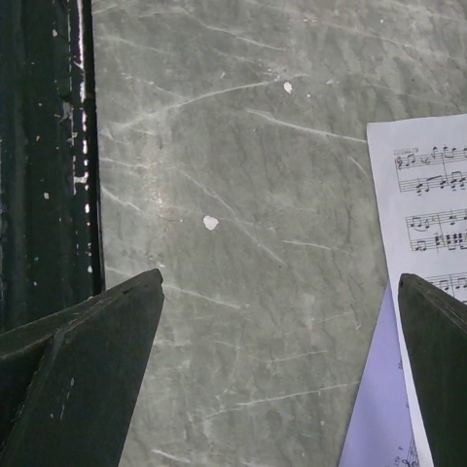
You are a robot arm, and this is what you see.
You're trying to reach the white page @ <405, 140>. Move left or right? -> right
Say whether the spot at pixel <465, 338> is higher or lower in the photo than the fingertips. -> lower
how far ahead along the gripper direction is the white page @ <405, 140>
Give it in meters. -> approximately 0.147 meters
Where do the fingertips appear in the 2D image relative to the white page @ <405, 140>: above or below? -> below
